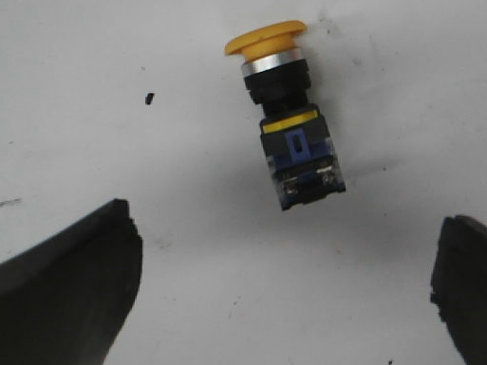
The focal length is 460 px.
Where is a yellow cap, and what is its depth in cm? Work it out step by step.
Position in the image: (264, 42)
Opposite edges: (225, 53), (306, 29)
Span in the image = √((306 - 225)² + (53 - 29)²) = 84 px
Actual span ≈ 3.6 cm
Depth = focal length × actual span / span in the image = 460 × 3.6 / 84 = 19.7 cm
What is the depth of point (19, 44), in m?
0.221
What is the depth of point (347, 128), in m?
0.229
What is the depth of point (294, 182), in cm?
19.2
